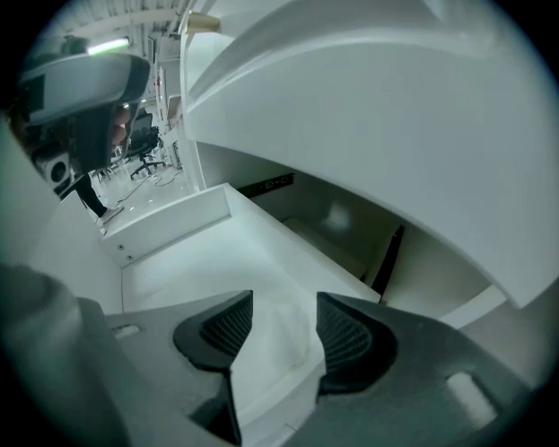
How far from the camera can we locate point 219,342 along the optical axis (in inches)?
2.09

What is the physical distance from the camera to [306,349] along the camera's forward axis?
127mm

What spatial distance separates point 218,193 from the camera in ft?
0.938

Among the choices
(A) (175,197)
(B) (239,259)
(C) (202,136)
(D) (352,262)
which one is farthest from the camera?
(A) (175,197)

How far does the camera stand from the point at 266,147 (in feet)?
0.209

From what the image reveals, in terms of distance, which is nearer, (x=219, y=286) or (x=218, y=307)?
(x=218, y=307)

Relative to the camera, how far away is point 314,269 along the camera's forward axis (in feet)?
0.512

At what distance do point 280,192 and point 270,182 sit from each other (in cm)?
5.6

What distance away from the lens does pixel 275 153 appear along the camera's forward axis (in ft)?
0.200

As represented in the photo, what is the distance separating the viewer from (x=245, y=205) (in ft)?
0.781

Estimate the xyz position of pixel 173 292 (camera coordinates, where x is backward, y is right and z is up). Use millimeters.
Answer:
(-179, -175, -113)

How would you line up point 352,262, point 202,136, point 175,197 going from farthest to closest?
point 175,197, point 352,262, point 202,136

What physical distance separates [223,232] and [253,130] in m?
0.248

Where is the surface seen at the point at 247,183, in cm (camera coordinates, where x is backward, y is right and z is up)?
(-34.8, -8.6, 10.6)

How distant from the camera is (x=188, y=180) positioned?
1370mm

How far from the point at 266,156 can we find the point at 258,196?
0.330 metres

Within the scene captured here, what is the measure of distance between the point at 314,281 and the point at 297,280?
3.7 cm

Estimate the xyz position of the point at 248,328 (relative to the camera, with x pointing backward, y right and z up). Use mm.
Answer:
(-87, -24, -79)

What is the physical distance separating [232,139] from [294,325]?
207 mm

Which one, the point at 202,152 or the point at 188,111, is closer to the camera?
the point at 188,111

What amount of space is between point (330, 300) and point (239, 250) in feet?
0.652

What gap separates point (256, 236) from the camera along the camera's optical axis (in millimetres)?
248

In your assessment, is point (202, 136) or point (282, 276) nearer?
point (202, 136)
